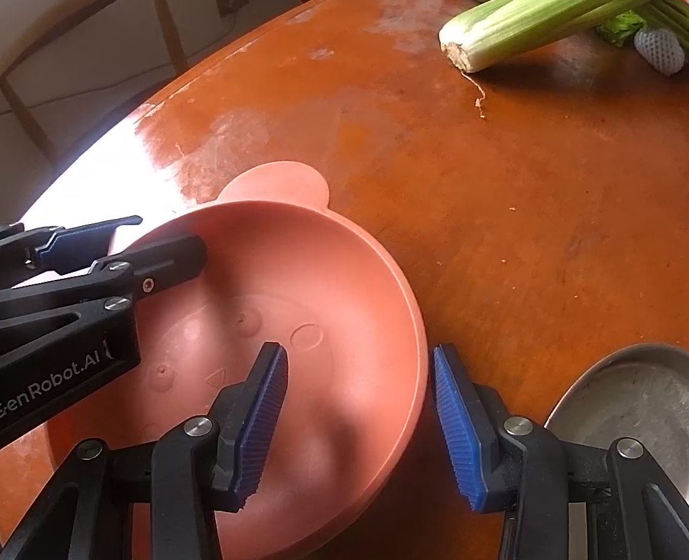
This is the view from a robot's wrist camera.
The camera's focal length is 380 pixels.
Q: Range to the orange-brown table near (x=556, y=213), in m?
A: The camera is 0.189 m from the orange-brown table near (x=556, y=213).
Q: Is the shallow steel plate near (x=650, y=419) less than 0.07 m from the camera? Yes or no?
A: no
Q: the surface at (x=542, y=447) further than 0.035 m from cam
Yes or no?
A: yes
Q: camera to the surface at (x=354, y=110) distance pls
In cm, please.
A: Roughly 22.8 cm.
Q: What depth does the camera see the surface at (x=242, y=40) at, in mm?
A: Close to 280 mm.
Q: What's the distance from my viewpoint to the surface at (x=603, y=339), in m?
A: I'd estimate 0.157 m.
